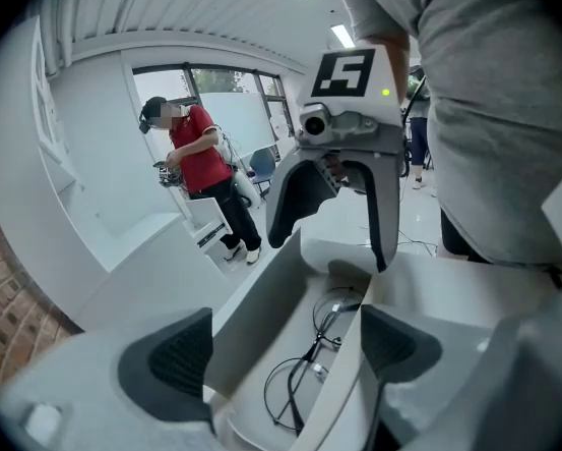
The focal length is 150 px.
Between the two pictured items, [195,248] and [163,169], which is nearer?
[195,248]

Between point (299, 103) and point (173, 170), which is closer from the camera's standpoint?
point (299, 103)

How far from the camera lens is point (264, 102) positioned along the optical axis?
2958mm

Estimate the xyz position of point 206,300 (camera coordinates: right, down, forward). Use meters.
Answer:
(-0.380, 0.375, 0.687)

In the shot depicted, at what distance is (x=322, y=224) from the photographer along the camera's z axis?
1.551m

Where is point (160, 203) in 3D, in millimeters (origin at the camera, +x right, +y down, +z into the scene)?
(-1344, -262, 1474)

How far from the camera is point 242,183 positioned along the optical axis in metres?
1.298

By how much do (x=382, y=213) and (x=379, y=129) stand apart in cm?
7.4

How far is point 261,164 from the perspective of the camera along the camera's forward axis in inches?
92.83

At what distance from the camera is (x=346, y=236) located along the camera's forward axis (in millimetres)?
1285

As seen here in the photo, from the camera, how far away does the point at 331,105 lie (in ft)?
0.377

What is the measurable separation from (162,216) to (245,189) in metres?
0.737

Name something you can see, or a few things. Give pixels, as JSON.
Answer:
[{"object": "glasses", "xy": [312, 371]}]

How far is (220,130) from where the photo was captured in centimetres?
110.0

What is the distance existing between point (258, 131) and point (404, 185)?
2.842 meters

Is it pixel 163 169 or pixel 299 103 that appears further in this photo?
pixel 163 169

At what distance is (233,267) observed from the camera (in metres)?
1.400

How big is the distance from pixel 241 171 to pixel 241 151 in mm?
1684
